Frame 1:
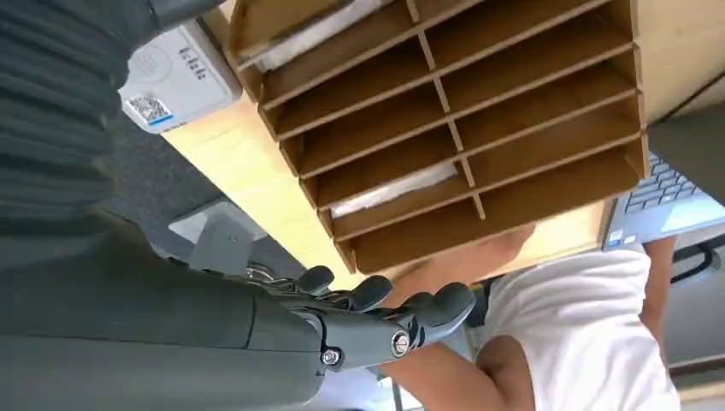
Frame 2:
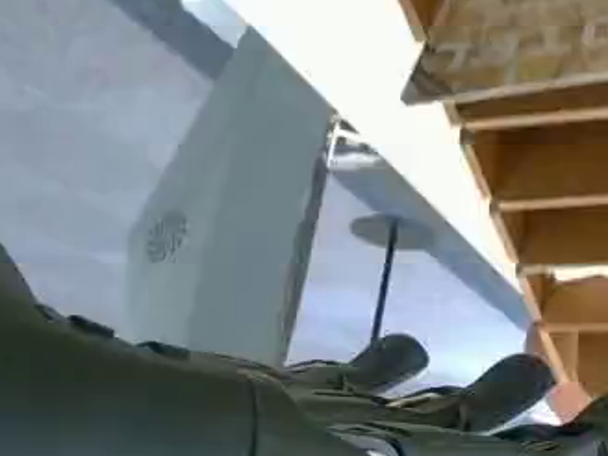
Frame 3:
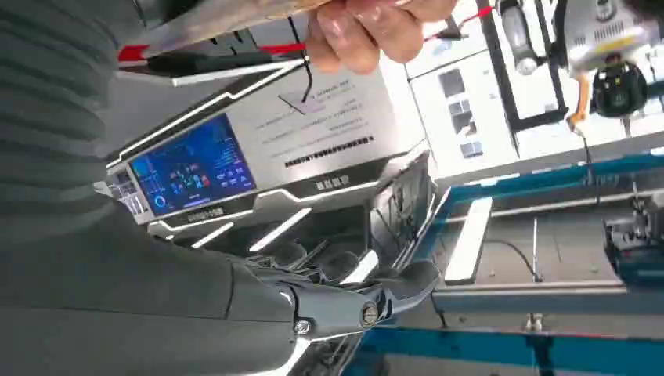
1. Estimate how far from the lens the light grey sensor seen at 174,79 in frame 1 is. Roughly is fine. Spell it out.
Twenty-five centimetres.
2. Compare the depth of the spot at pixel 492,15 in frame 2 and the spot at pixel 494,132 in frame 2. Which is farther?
The spot at pixel 494,132 in frame 2.
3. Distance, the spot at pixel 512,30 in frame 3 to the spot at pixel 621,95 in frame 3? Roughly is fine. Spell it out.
Fifty-one centimetres.
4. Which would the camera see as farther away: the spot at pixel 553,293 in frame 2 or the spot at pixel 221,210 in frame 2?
The spot at pixel 221,210 in frame 2.
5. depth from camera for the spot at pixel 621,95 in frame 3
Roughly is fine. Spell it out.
One hundred thirty-six centimetres.
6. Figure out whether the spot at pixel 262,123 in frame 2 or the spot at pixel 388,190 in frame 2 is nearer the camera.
The spot at pixel 262,123 in frame 2.
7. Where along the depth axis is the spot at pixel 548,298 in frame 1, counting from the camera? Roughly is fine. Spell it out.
Sixty-eight centimetres.
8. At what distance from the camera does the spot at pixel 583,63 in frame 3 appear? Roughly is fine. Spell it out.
One hundred thirty-one centimetres.
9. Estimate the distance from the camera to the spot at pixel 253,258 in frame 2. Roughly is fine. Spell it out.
One hundred forty-one centimetres.
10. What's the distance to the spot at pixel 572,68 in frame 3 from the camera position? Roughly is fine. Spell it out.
One hundred thirty-five centimetres.
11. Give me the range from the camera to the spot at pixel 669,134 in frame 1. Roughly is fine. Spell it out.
Thirty-seven centimetres.
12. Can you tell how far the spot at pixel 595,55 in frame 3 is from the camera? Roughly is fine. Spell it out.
One hundred twenty-seven centimetres.
